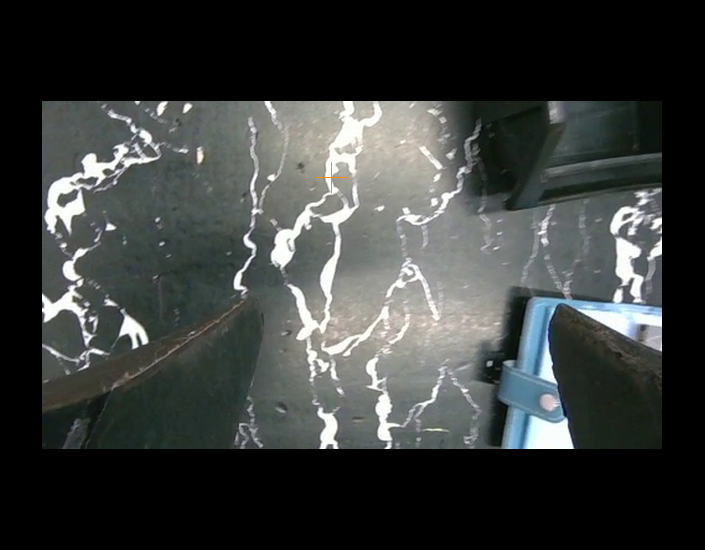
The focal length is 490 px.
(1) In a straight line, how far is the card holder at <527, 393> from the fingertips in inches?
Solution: 6.2
